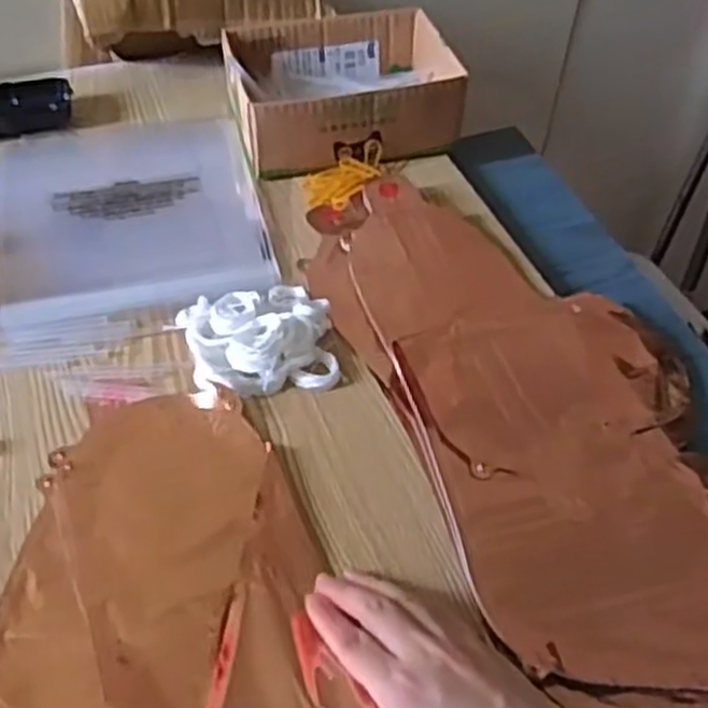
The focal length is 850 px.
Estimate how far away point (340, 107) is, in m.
0.69
